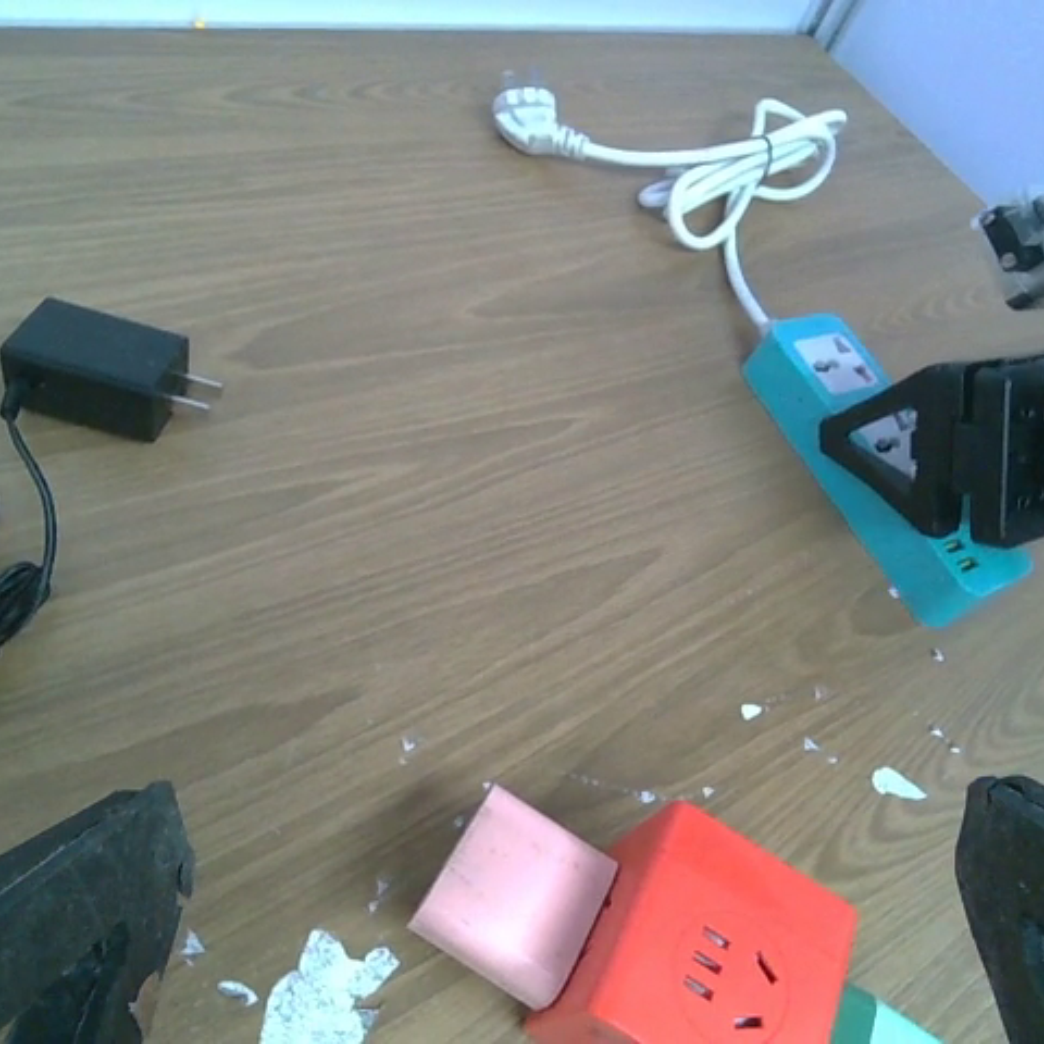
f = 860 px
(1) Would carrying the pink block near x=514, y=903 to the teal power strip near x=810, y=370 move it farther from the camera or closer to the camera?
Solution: farther
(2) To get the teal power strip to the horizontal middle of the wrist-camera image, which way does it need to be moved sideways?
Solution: left
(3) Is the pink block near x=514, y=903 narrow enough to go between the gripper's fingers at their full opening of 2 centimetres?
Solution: nope
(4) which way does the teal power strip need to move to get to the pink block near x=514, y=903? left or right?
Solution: left
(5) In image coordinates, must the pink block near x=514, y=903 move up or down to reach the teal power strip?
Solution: up
